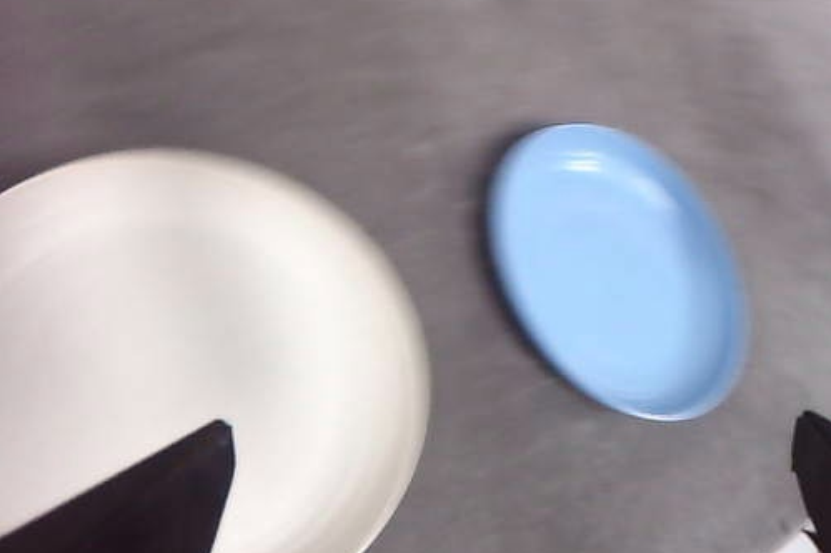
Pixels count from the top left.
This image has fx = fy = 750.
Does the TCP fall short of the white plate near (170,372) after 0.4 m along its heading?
No
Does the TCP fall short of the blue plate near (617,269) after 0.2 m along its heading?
Yes
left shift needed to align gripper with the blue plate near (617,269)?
No
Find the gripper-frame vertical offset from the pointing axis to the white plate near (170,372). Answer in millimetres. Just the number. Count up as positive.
-90
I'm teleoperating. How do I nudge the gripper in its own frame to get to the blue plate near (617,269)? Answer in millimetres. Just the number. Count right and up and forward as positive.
[65, -112, 360]
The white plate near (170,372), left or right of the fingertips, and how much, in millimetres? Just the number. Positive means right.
-150
